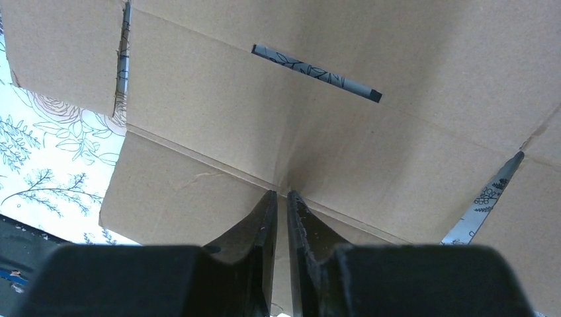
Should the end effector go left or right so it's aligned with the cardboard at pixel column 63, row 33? left
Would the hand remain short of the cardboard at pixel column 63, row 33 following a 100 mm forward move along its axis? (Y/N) N
